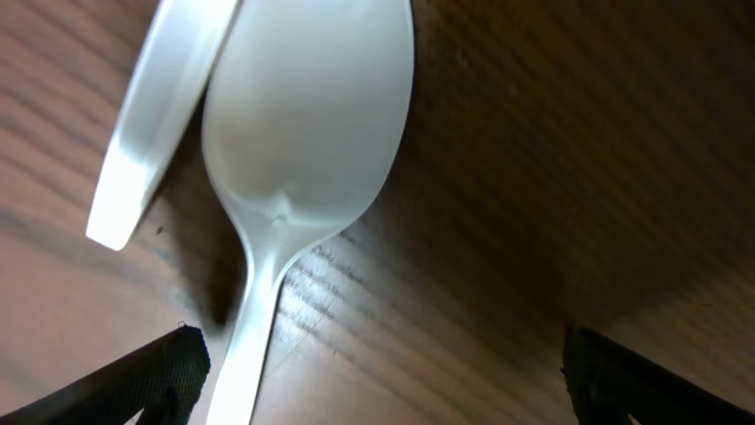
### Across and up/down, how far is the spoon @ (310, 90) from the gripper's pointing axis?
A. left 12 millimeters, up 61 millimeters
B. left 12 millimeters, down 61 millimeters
A.

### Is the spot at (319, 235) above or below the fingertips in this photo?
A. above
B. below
A.

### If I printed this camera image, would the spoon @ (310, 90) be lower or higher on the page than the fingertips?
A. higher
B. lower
A.

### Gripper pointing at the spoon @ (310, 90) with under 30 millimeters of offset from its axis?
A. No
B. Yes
A.

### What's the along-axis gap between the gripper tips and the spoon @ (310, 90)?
6 millimeters.

